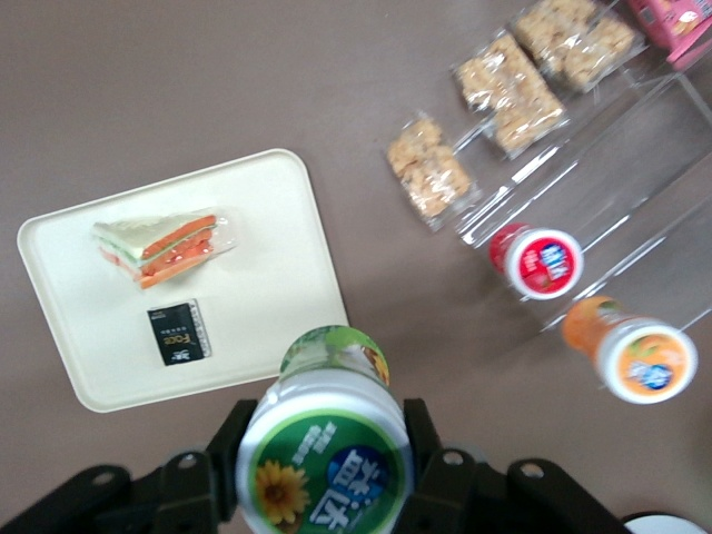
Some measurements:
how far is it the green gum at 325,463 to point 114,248 Looks like 445 mm.
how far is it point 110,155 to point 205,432 Looks like 375 mm.
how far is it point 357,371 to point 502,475 Looks like 55 mm.
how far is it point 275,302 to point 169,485 Looks like 439 mm.
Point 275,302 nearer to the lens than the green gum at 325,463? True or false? False
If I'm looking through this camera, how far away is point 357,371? That's 142 mm.
